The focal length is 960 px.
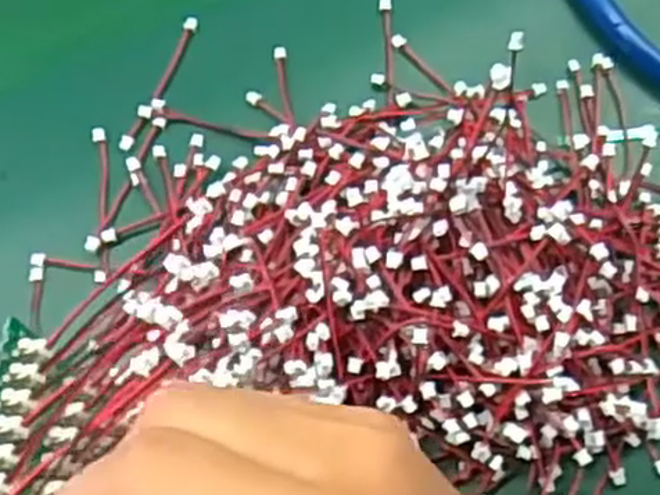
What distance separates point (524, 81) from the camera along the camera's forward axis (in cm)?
36.1

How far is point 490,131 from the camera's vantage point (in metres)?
0.343

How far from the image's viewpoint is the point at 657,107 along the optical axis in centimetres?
35.7

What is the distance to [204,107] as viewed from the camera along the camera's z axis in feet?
1.193

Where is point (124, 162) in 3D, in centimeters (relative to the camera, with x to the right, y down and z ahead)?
(-7.3, -3.0, 35.8)

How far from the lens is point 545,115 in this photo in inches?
13.94

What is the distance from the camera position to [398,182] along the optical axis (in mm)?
310

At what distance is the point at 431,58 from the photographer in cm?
36.6

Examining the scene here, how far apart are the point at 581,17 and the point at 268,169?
13.6 centimetres

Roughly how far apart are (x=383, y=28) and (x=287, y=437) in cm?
21.8

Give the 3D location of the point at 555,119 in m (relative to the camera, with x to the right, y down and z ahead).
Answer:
(0.084, -0.047, 0.353)

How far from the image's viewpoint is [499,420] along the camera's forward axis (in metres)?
0.306

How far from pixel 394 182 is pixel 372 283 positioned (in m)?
0.037

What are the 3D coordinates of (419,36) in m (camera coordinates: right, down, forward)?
(0.035, -0.080, 0.369)

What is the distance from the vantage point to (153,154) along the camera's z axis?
358mm

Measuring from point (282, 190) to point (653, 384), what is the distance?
0.141m
